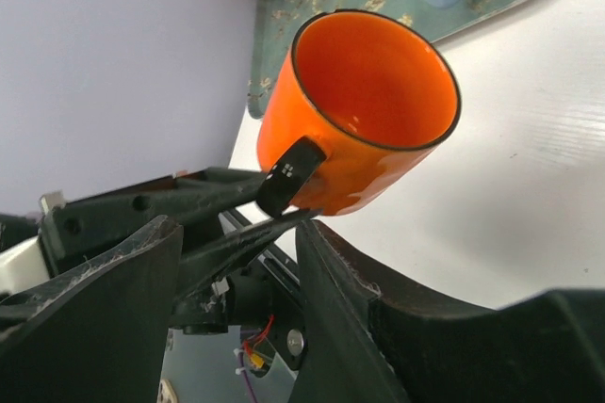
**If you rescaled a life-size picture of the handle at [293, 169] to the real size of the mug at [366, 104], would it get smaller?**
no

**If the photo were a map with north at the top, would the handle be south of the mug?**
yes

**If a slot were cut just big enough for the handle to pass through lying flat, could the mug also pass through it?**
no

